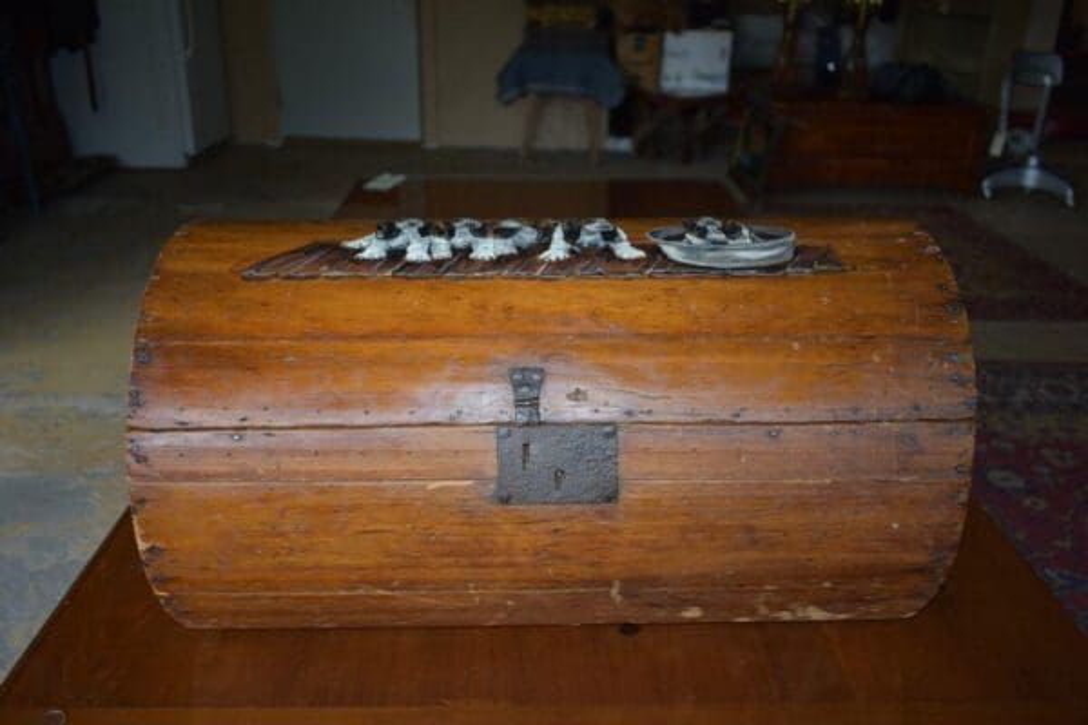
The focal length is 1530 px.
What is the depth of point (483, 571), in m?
1.64
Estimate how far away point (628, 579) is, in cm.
164.5
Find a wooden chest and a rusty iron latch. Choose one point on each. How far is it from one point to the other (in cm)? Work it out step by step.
Wooden chest: pixel (615, 452), depth ≈ 160.5 cm
Rusty iron latch: pixel (553, 454), depth ≈ 160.0 cm
Gap across the image ≈ 6.5 cm
Depth gap = 160.5 - 160.0 = 0.5 cm
Distance = sqrt(gap across the image^2 + depth gap^2) = sqrt(6.5^2 + 0.5^2) = 6.5 cm
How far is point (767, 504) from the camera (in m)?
1.62
